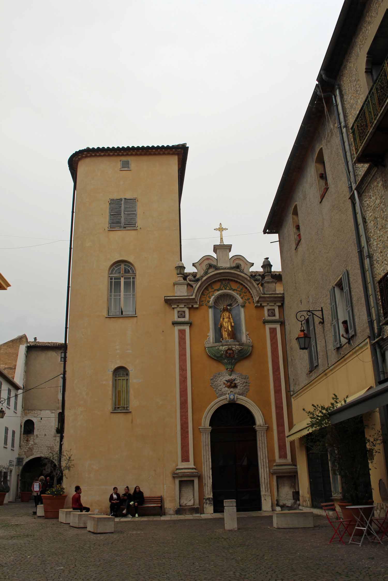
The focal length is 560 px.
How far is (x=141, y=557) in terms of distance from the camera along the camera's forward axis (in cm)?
1012

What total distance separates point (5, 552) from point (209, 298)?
41.8 ft

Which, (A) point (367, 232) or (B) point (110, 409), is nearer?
(A) point (367, 232)

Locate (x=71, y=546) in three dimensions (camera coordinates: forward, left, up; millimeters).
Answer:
(11695, 2553, -5329)

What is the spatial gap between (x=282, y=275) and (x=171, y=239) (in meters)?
4.80

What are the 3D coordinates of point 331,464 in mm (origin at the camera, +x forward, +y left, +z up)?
(13531, -3321, -4205)

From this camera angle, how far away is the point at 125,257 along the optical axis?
2272 cm

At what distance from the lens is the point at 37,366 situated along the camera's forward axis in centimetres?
4166

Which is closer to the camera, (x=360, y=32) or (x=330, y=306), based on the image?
(x=360, y=32)

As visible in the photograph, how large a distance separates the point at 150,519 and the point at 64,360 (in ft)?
24.9

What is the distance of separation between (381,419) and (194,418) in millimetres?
10087

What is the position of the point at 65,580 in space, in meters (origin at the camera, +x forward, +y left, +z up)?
(8.12, 1.86, -4.19)

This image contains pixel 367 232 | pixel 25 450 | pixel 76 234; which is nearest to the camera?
pixel 367 232

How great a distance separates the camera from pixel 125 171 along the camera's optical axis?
2414 cm

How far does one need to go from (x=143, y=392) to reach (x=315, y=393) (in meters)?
6.86

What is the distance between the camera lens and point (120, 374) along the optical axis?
21219mm

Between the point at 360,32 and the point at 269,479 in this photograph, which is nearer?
the point at 360,32

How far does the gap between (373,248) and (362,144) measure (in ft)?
7.41

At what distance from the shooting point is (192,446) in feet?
65.9

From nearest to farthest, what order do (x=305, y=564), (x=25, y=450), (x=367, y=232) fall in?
1. (x=305, y=564)
2. (x=367, y=232)
3. (x=25, y=450)

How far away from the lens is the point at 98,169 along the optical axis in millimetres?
24172

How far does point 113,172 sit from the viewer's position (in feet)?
79.2

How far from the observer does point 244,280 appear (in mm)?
22219
